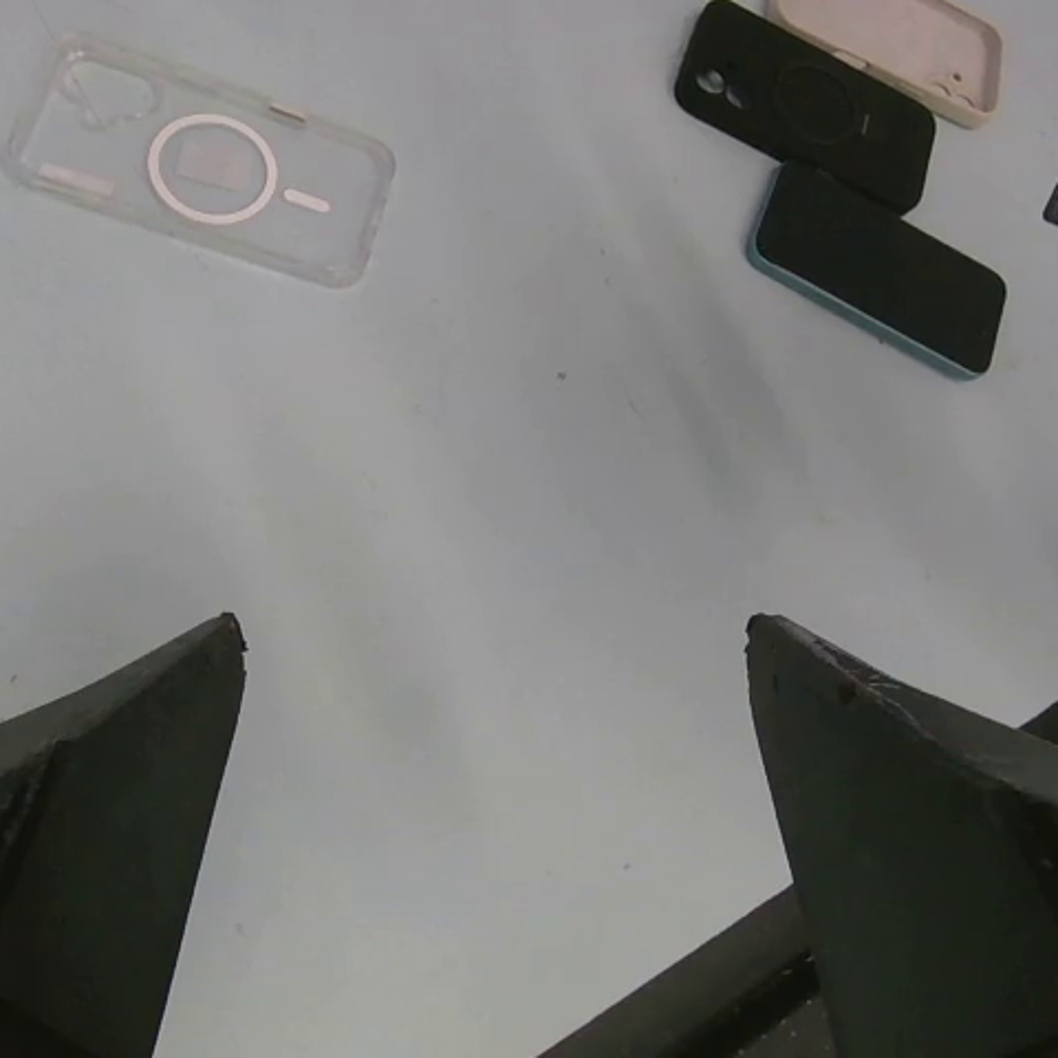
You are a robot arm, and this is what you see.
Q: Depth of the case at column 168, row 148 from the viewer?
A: 37.7 centimetres
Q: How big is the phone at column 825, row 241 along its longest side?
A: 14.7 centimetres
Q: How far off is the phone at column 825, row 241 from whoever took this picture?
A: 45.1 centimetres
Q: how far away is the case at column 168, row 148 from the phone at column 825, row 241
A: 32.6 centimetres
